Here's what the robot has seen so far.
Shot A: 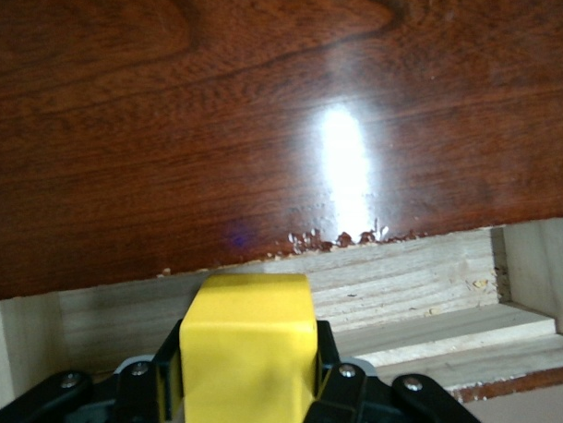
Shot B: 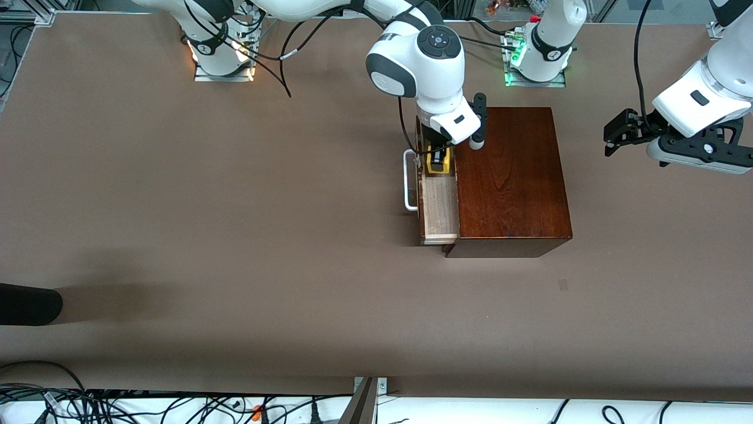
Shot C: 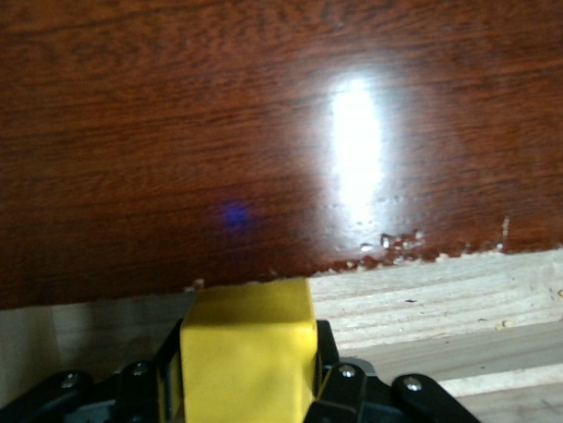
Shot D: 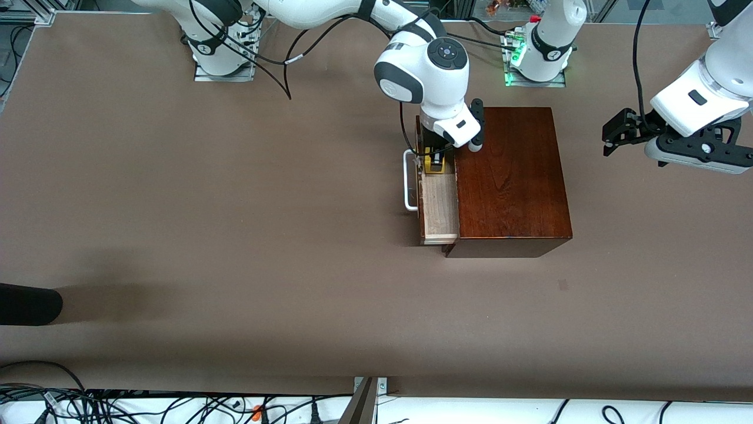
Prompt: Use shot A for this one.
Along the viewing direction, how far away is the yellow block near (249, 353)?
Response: It's about 13.1 centimetres away.

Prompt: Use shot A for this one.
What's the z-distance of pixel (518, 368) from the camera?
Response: 19.4 centimetres or so.

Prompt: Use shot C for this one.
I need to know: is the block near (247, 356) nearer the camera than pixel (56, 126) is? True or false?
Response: False.

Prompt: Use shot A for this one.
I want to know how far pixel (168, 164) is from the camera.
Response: I'd estimate 15.2 centimetres.

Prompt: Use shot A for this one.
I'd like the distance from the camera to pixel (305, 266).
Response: Maybe 24.4 centimetres.

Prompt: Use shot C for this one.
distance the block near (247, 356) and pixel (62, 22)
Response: The distance is about 12.0 centimetres.

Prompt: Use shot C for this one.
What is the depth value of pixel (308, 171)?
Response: That's 10.3 centimetres.

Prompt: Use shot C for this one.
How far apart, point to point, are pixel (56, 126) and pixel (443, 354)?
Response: It comes to 19.9 centimetres.

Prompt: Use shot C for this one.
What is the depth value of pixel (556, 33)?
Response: I'd say 10.7 centimetres.

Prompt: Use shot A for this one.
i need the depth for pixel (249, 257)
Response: Close to 15.3 centimetres.

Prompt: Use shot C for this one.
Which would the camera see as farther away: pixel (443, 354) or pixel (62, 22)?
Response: Pixel (443, 354).

